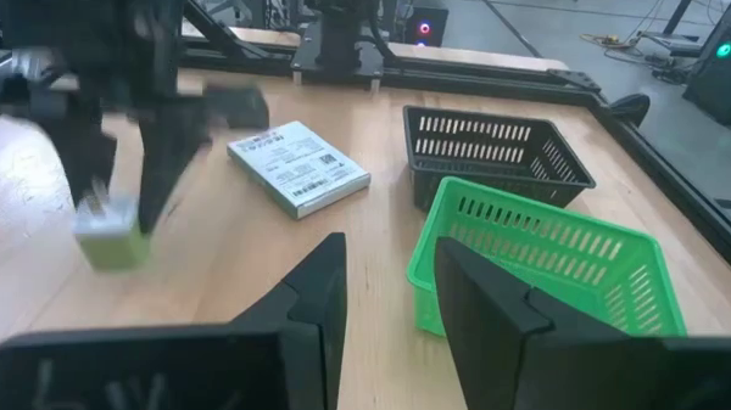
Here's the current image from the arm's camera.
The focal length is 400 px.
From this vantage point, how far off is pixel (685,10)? 3.658 m
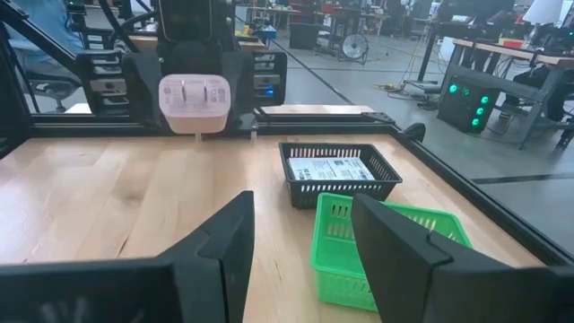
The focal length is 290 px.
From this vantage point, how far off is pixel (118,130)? 0.542 m
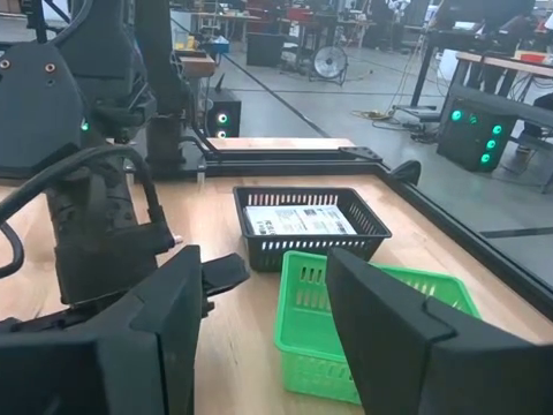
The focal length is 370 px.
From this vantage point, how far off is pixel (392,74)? 4.998 m
